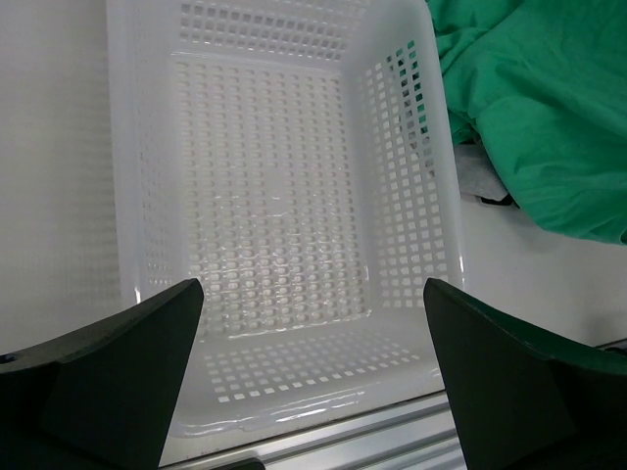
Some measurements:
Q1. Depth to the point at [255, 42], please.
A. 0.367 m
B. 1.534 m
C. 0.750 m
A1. A

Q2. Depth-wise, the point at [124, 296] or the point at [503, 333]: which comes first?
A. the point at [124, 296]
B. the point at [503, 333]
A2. B

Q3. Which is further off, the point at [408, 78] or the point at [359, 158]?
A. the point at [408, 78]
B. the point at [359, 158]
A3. B

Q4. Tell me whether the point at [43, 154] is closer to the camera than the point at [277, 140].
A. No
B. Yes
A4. B

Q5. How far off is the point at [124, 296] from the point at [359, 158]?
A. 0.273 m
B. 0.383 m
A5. A

